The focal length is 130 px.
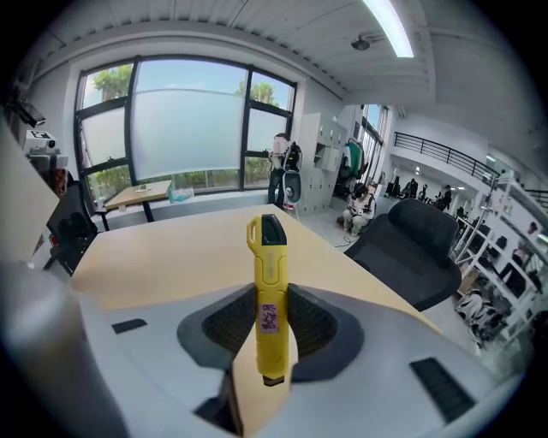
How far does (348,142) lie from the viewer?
2.586 m

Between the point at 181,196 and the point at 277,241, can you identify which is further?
the point at 181,196

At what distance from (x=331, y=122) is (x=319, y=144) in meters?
0.460

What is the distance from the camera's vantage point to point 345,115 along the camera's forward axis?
2.354 meters

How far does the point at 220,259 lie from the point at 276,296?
32.6 centimetres

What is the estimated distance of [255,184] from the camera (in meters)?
2.472

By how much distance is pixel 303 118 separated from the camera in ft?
6.177

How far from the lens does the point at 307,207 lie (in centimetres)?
245.2

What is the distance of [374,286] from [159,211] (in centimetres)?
216.7

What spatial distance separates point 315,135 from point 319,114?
0.352m

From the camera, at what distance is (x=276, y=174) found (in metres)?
1.929

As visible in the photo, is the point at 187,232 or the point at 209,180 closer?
the point at 187,232

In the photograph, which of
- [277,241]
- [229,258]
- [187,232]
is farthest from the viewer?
[187,232]

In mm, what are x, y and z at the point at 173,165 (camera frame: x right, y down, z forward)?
(-1462, -831, 1574)

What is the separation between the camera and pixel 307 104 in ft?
6.028

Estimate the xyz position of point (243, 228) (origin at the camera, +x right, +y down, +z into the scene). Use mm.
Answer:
(-118, 32, 537)

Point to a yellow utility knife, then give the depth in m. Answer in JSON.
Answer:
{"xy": [268, 296], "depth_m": 0.100}

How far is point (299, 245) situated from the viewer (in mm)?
487
